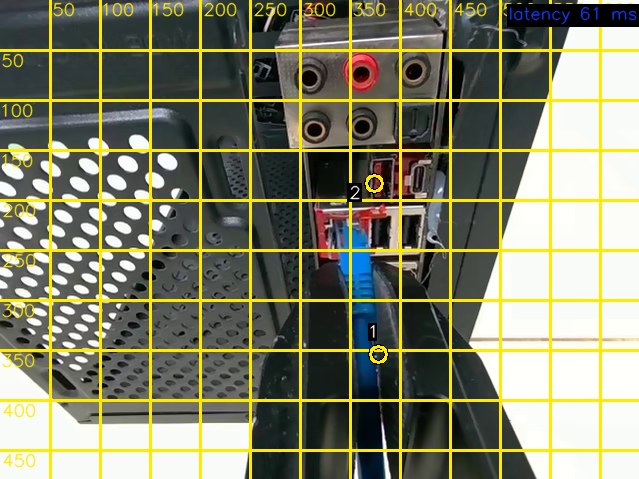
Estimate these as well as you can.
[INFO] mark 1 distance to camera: 0.08 m
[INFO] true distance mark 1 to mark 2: 0.05 m
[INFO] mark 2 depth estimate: 0.11 m
